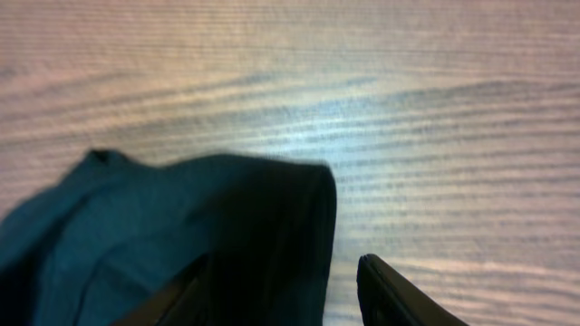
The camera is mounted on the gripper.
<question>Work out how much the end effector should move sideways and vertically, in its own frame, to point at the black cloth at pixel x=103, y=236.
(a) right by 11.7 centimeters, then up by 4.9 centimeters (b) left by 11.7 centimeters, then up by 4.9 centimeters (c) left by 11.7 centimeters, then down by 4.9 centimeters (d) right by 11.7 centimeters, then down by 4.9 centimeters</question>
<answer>c</answer>
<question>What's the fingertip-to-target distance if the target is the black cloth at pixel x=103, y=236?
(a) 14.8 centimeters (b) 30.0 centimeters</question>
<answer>a</answer>
